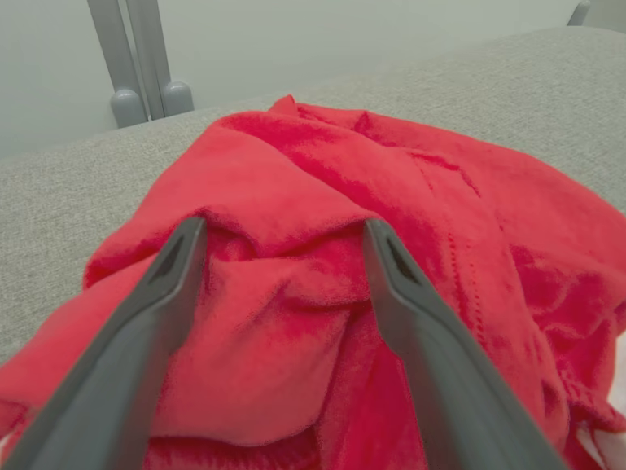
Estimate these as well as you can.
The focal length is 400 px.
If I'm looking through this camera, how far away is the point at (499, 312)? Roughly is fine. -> The camera is 5 in from the point at (499, 312).
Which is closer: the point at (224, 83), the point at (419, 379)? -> The point at (419, 379) is nearer.
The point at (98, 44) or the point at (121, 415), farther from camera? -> The point at (98, 44), it's more distant.
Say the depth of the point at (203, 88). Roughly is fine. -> Its depth is about 22 in.
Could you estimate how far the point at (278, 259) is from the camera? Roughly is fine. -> Approximately 4 in.
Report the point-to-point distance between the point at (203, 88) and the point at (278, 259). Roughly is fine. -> 21 in or so.
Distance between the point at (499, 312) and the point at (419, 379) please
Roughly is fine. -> I'd say 2 in.
